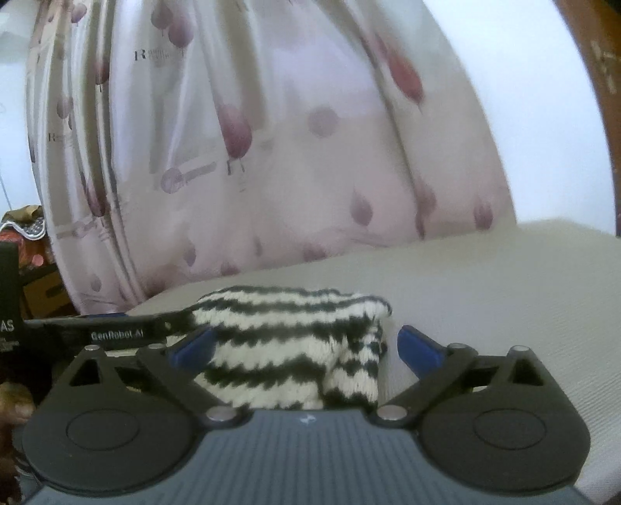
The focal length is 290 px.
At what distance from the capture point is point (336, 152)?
2.155 ft

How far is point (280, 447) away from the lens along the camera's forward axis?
4.9cm

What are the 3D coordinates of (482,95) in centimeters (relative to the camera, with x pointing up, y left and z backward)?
(39.8, -41.6, -52.1)

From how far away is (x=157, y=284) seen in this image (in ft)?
2.83

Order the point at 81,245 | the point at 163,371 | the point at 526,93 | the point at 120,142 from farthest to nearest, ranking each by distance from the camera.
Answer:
the point at 81,245
the point at 120,142
the point at 526,93
the point at 163,371

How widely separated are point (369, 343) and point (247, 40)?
0.76 metres

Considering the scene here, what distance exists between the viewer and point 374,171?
647 millimetres

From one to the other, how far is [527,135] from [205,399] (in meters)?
0.80

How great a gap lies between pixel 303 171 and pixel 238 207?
0.614 ft

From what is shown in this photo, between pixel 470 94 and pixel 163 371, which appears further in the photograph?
pixel 470 94

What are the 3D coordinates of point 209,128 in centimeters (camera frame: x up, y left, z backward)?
(35.7, 26.8, -68.9)

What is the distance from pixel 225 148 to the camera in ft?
2.25

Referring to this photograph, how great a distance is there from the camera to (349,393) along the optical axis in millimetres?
169

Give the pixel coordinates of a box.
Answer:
(26, 286)

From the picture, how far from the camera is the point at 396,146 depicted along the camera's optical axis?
0.62 metres

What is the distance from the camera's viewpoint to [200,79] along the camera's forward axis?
63.9 cm

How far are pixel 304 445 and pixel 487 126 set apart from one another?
730 millimetres

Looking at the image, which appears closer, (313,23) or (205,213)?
(313,23)
